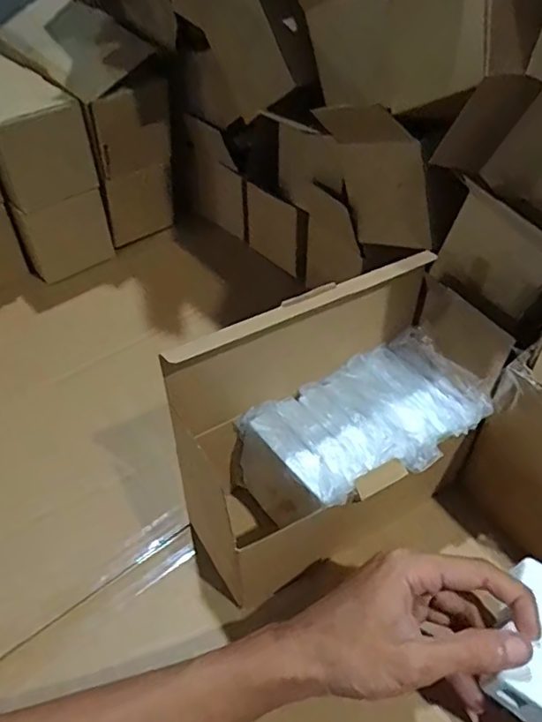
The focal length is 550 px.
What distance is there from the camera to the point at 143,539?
1.433ft

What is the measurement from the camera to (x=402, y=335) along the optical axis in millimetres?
442

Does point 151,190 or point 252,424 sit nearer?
point 252,424

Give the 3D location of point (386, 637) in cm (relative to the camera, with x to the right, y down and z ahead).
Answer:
(6.2, 14.8, 29.7)

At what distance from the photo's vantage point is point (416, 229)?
0.483m

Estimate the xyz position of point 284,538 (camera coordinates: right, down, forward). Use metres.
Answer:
(0.009, 0.115, 0.358)

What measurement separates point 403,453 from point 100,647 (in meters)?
0.253

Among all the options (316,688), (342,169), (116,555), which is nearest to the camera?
(316,688)

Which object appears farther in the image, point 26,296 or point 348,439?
point 26,296

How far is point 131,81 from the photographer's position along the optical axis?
597mm

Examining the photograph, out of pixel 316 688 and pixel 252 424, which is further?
pixel 252 424

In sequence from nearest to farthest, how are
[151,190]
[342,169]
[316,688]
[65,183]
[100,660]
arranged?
[316,688] < [100,660] < [342,169] < [65,183] < [151,190]

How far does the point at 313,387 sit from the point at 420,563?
0.154m

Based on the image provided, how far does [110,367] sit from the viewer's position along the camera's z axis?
0.593 metres

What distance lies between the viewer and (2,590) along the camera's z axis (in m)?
0.409

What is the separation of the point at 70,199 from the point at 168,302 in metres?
0.151

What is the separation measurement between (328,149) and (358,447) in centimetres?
27.3

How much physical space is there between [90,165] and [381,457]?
425mm

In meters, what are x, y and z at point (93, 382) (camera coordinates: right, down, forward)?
(-0.190, 0.023, 0.592)

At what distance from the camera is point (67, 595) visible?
0.408 m

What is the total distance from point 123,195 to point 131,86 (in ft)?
0.647

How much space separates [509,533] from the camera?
44.0 centimetres

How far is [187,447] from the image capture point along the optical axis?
12.77 inches
